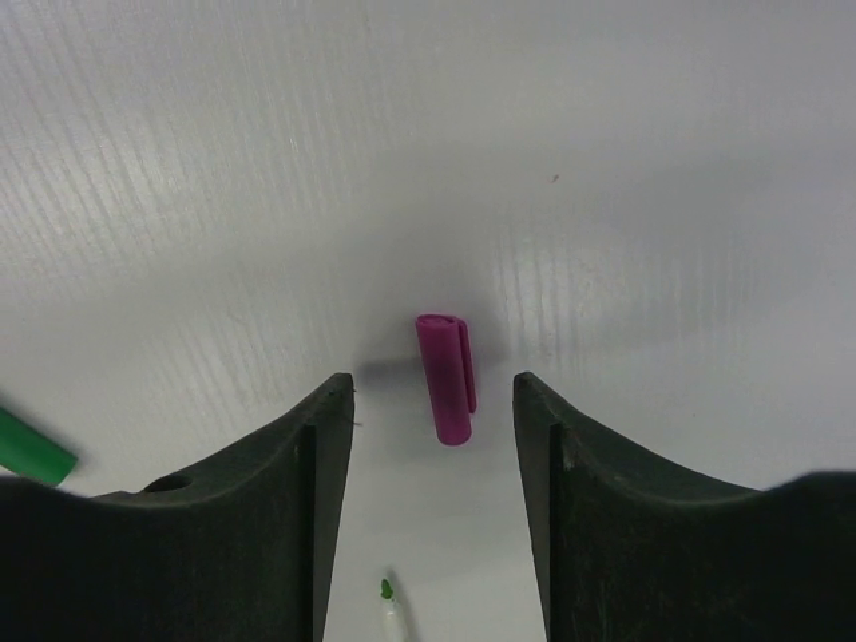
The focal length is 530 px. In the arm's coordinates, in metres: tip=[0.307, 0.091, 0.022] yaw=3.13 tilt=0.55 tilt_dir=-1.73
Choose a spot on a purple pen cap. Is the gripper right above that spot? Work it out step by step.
Purple pen cap: at (444, 335)
Where the gripper would land: (431, 378)
Gap right in the picture ≈ 0.004 m
Gap up in the picture ≈ 0.014 m
Picture right, in the arm's axes = (cos(yaw), sin(yaw)) = (cos(3.13), sin(3.13)) = (-1.000, 0.012)
Picture up, in the arm's axes = (-sin(yaw), cos(yaw)) = (-0.012, -1.000)
Move = gap right × picture right + gap up × picture up = 0.004 × (-1.000, 0.012) + 0.014 × (-0.012, -1.000) = (-0.004, -0.014) m
Target = tip + move = (0.307, 0.091) + (-0.004, -0.014) = (0.303, 0.077) m
Distance to move = √((-0.004)² + (-0.014)²) = 0.015 m
Lined up (within 0.02 m)? 0.015 < 0.02, so yes
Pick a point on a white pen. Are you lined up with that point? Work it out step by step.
White pen: at (393, 615)
Where the gripper would land: (431, 378)
Gap right in the picture ≈ -0.014 m
Gap up in the picture ≈ -0.100 m
Picture right, in the arm's axes = (cos(yaw), sin(yaw)) = (cos(3.13), sin(3.13)) = (-1.000, 0.012)
Picture up, in the arm's axes = (-sin(yaw), cos(yaw)) = (-0.012, -1.000)
Move = gap right × picture right + gap up × picture up = -0.014 × (-1.000, 0.012) + (-0.100) × (-0.012, -1.000) = (0.015, 0.100) m
Target = tip + move = (0.307, 0.091) + (0.015, 0.100) = (0.322, 0.191) m
Distance to move = √(0.015² + 0.100²) = 0.101 m
Lined up (within 0.02 m)? 0.101 ≥ 0.02, so no
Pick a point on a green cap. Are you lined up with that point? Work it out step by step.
Green cap: at (31, 455)
Where the gripper would land: (431, 378)
Gap right in the picture ≈ -0.115 m
Gap up in the picture ≈ -0.018 m
Picture right, in the arm's axes = (cos(yaw), sin(yaw)) = (cos(3.13), sin(3.13)) = (-1.000, 0.012)
Picture up, in the arm's axes = (-sin(yaw), cos(yaw)) = (-0.012, -1.000)
Move = gap right × picture right + gap up × picture up = -0.115 × (-1.000, 0.012) + (-0.018) × (-0.012, -1.000) = (0.115, 0.017) m
Target = tip + move = (0.307, 0.091) + (0.115, 0.017) = (0.422, 0.108) m
Distance to move = √(0.115² + 0.017²) = 0.116 m
Lined up (within 0.02 m)? 0.116 ≥ 0.02, so no
